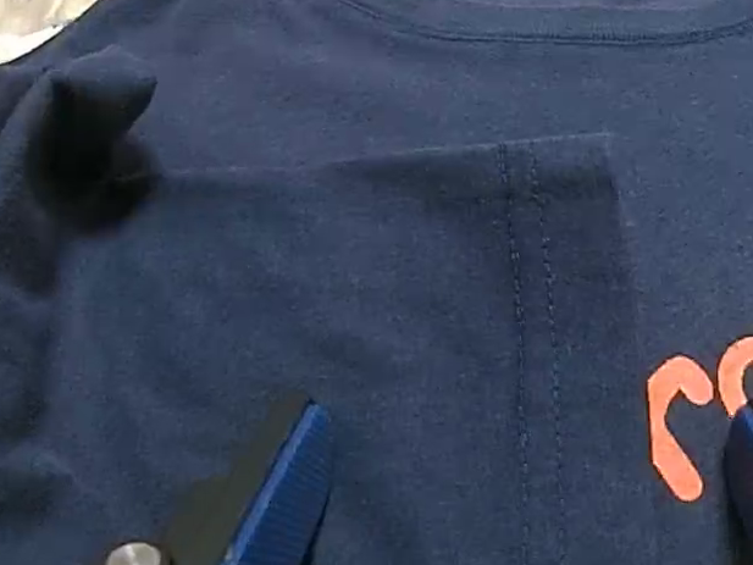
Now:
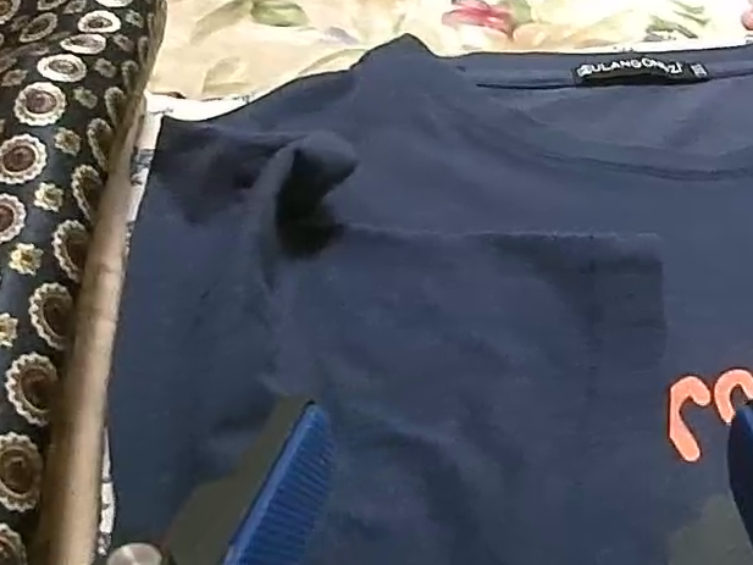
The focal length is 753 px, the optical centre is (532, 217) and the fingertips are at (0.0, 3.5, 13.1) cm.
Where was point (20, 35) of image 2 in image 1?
out of view
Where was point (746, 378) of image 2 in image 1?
out of view
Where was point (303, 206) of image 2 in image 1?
[98, 157]
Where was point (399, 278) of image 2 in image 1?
[229, 246]
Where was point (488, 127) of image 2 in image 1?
[364, 7]
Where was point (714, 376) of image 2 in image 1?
[716, 352]
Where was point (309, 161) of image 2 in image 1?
[78, 93]
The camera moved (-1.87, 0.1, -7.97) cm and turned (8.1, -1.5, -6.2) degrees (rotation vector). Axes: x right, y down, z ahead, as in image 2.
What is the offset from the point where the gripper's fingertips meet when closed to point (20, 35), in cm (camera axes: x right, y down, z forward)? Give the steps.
Match in image 1: out of view, so can't triangulate
Depth by eye ≈ 20.6 cm
Right of the camera ≈ -17.4 cm
Down from the camera ≈ -6.1 cm
From the fingertips = (right, down, depth) - fingertips = (-17.4, -6.1, 20.6) - (0.0, 3.5, 13.1) = (-17.4, -9.6, 7.5) cm
Would the fingertips close on that exact spot? no
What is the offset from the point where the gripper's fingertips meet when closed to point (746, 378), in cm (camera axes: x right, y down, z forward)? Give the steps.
Match in image 1: out of view, so can't triangulate
Depth by eye ≈ 20.6 cm
Right of the camera ≈ 6.1 cm
Down from the camera ≈ 4.6 cm
From the fingertips = (right, down, depth) - fingertips = (6.1, 4.6, 20.6) - (0.0, 3.5, 13.1) = (6.1, 1.1, 7.5) cm
Would the fingertips close on that exact spot? no
